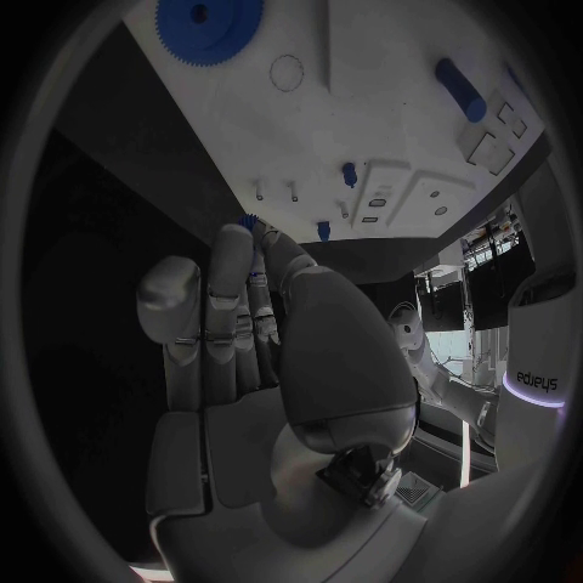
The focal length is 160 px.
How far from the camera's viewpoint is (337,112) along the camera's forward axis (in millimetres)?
98

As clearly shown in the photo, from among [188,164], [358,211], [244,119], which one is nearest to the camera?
[244,119]

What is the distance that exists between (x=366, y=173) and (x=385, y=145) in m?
0.036

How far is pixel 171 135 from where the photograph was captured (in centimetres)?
10.0

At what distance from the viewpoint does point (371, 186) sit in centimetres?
16.3

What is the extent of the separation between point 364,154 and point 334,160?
32 millimetres

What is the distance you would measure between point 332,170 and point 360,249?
0.752 feet

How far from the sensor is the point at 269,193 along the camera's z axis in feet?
0.615

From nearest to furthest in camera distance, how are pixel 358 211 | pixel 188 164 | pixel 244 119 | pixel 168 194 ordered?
pixel 244 119 → pixel 188 164 → pixel 168 194 → pixel 358 211

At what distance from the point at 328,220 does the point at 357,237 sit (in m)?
0.088

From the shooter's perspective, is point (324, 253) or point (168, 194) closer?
point (168, 194)

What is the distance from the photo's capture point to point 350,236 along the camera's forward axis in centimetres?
29.1

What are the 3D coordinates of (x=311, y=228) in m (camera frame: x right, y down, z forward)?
(0.040, -0.083, 0.267)

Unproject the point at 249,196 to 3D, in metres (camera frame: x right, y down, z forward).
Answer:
(-0.048, -0.094, 0.188)

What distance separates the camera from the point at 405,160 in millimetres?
130

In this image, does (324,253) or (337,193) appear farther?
(324,253)

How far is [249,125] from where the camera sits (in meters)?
0.108

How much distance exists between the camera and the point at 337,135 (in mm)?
118

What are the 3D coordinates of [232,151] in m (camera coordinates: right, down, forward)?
(-0.052, -0.105, 0.128)

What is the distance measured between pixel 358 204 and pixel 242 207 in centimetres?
15.8

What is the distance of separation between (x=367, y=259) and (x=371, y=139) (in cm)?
32.4

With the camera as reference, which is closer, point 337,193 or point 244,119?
point 244,119

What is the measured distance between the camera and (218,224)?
23.9 cm
